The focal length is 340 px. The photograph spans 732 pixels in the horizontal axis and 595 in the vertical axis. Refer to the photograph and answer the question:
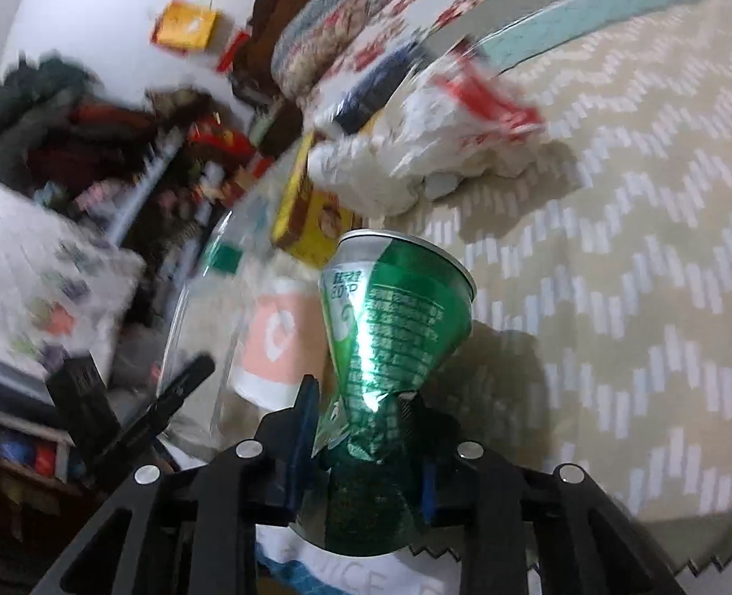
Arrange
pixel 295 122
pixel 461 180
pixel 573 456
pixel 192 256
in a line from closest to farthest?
pixel 573 456 < pixel 461 180 < pixel 192 256 < pixel 295 122

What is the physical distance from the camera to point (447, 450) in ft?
0.258

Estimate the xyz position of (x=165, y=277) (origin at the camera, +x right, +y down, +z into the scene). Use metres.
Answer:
(-0.866, -0.093, 1.284)

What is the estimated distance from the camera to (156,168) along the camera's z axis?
1.552 metres

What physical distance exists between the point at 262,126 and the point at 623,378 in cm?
213.2

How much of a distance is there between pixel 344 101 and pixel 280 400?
258 millimetres

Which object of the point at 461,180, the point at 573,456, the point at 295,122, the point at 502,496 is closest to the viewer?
the point at 502,496

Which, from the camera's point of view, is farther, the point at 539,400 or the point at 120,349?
the point at 120,349

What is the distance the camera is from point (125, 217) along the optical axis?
4.185ft

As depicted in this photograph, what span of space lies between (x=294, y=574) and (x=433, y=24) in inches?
33.46

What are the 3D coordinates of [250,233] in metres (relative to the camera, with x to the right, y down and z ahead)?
(-0.127, -0.071, 0.353)

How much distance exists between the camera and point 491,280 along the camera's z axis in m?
0.144

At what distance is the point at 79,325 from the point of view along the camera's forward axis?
0.795 meters

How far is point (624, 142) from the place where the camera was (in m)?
0.108

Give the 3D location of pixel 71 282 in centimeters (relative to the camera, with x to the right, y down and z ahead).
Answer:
(-100.1, -6.2, 83.2)

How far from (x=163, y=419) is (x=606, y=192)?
29.8 cm

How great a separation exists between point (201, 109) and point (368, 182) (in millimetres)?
2344

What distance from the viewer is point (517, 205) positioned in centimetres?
14.7

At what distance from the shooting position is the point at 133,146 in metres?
1.465

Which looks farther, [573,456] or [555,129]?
[555,129]

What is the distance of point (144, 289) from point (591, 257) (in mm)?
1487

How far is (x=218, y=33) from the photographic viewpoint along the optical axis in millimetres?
1592
